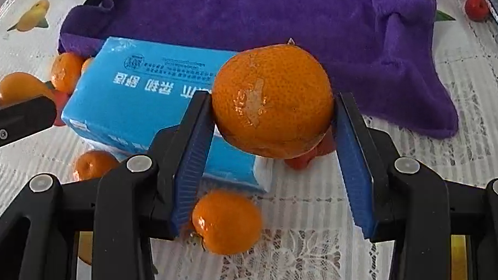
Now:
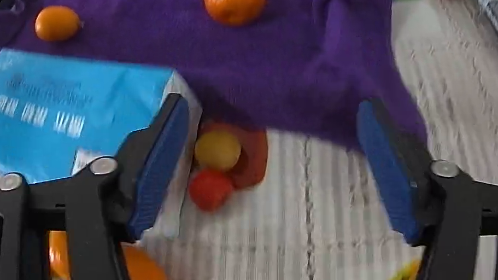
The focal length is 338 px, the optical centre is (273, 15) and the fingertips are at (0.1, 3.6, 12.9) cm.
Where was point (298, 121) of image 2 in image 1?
[366, 104]
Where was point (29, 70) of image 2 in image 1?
[147, 53]
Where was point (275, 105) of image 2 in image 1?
[347, 91]
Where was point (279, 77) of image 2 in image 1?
[348, 72]
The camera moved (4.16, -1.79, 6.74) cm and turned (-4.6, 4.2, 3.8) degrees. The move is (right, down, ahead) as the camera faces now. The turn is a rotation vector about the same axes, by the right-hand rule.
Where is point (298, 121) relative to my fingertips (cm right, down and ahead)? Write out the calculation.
In image 1: (366, 104)
Lens distortion: small
With the camera's turn undone = (366, 104) rotated by (4.6, -4.2, -3.8) degrees = (343, 69)
Disparity in y = 69 - 121 = -52 px
Pixels from centre = 69 - 15 = 54 px
Depth = (focal length * move down - pixels from centre * move ahead) / disparity = (338 * (-1.79) - 54 * 6.74) / (-52) = (-605.02 - 363.96) / (-52) = -968.98 / (-52) = 18.6 cm
Right of the camera ~ 1.5 cm
Down from the camera ~ 6.1 cm
Offset = (right, down, depth) - fingertips = (1.5, 6.1, 18.6) - (0.1, 3.6, 12.9) = (1.4, 2.5, 5.7) cm
Between the fingers? no
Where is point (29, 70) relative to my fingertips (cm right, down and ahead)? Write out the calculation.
In image 1: (147, 53)
Lens distortion: too large to triangulate
Depth ~ 16.8 cm
Right of the camera ~ -15.2 cm
Down from the camera ~ 3.4 cm
Offset = (right, down, depth) - fingertips = (-15.2, 3.4, 16.8) - (0.1, 3.6, 12.9) = (-15.3, -0.2, 3.9) cm
Between the fingers? no
